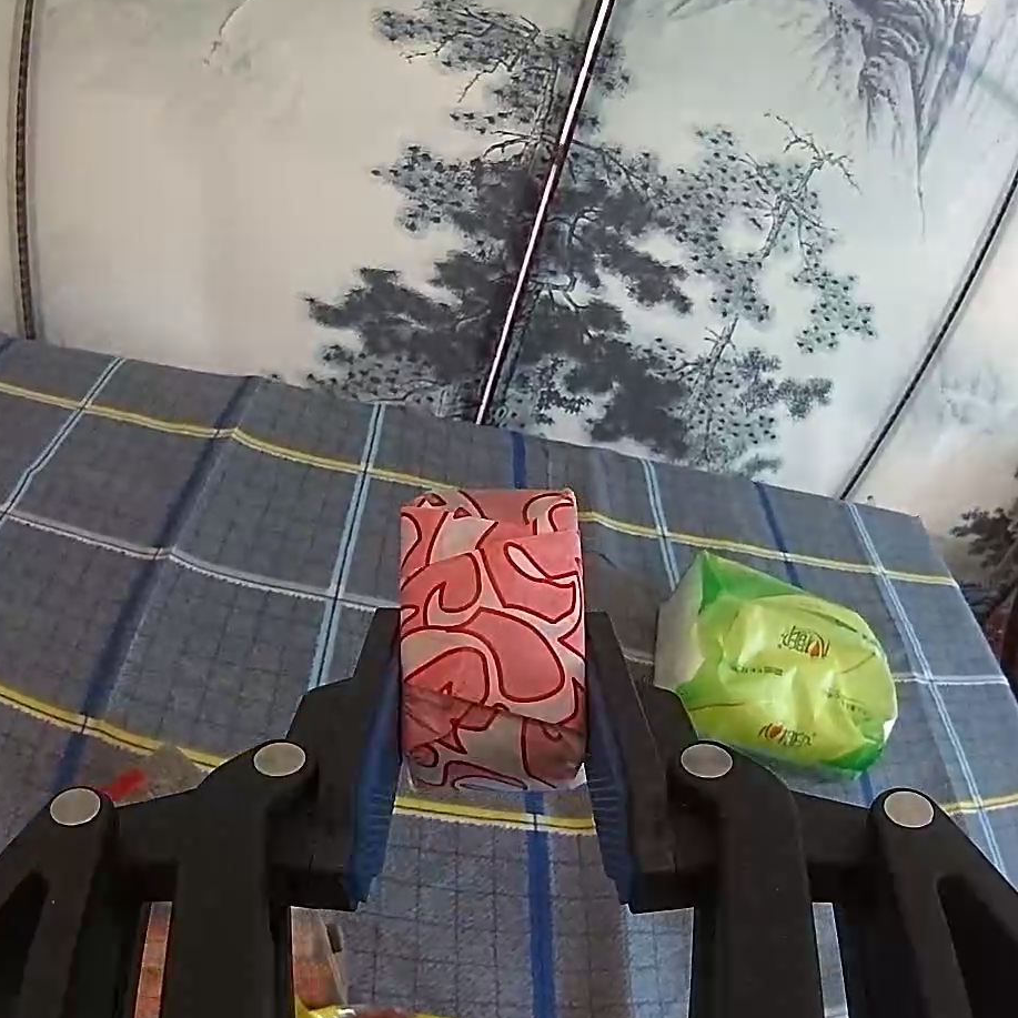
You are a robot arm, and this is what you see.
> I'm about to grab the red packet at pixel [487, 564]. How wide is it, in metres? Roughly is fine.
0.03 metres
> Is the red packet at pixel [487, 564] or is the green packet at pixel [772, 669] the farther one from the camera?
the green packet
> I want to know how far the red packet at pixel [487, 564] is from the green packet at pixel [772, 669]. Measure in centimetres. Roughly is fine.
26 centimetres
